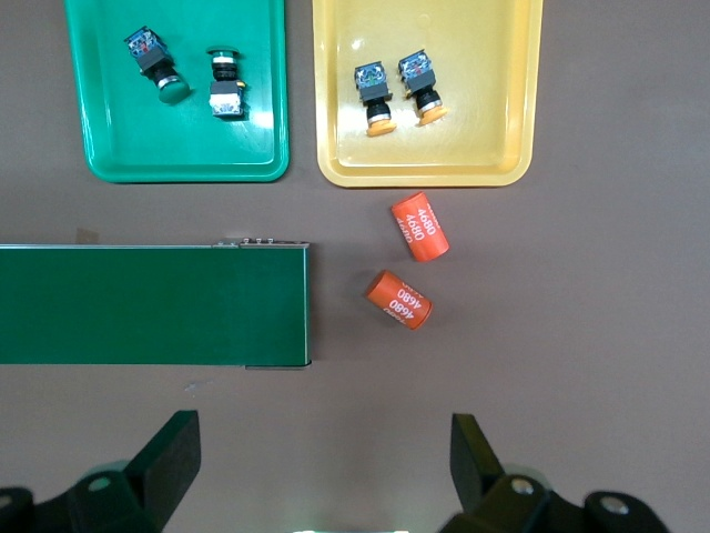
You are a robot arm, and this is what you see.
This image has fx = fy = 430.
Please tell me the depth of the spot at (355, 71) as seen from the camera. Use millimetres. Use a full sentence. Looking through the camera, the spot at (355, 71) is about 507 millimetres away.
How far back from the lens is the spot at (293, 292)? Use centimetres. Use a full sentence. The spot at (293, 292) appears at a camera distance of 52.3 centimetres.
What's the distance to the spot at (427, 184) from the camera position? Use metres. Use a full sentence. The spot at (427, 184) sits 0.542 metres from the camera.
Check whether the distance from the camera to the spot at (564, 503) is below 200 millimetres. yes
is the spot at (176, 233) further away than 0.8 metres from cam no
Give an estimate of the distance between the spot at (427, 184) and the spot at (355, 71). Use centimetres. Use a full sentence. distance from the spot at (427, 184) to the spot at (355, 71) is roughly 16.1 centimetres
